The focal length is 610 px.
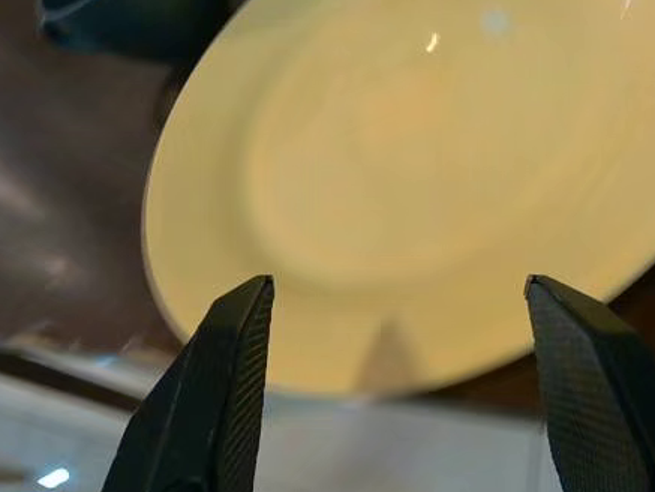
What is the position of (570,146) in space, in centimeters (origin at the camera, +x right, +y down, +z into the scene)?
(6.5, -2.7, 16.0)

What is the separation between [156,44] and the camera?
27.8cm

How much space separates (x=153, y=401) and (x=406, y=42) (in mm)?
174

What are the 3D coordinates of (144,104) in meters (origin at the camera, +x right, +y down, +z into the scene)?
(-0.094, -0.073, 0.309)

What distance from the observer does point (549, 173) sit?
0.526ft

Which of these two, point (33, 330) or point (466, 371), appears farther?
point (33, 330)

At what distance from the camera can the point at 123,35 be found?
26.7 cm

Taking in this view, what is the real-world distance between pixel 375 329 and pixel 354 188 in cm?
5.6

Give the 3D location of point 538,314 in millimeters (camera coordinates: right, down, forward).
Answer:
(36, 12, 104)

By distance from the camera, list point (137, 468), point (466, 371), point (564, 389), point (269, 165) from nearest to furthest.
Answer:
point (137, 468) → point (564, 389) → point (466, 371) → point (269, 165)

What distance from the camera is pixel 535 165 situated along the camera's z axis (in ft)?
0.537

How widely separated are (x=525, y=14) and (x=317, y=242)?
99 millimetres

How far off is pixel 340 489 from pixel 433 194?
78.6cm

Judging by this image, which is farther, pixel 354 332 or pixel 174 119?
pixel 174 119

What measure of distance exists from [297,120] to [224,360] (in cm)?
15.9

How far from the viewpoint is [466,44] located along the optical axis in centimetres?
20.0

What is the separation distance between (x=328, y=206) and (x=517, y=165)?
0.063 meters

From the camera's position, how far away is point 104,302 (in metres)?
0.254

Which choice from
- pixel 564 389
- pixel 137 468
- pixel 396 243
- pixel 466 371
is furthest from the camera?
pixel 396 243

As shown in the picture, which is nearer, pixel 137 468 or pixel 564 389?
pixel 137 468

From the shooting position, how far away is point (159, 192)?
231 millimetres

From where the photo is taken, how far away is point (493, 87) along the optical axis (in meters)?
0.185

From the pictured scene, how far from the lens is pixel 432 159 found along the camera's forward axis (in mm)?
186
